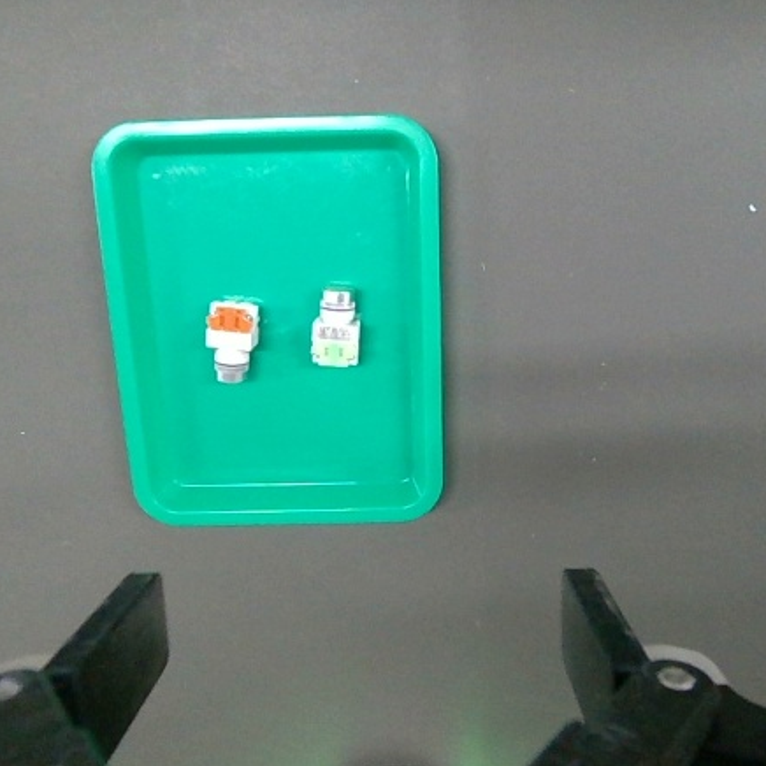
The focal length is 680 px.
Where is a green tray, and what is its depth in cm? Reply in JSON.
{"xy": [266, 211], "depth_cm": 54.9}
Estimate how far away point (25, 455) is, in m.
0.60
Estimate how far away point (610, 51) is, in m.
0.52
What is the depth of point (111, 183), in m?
0.52
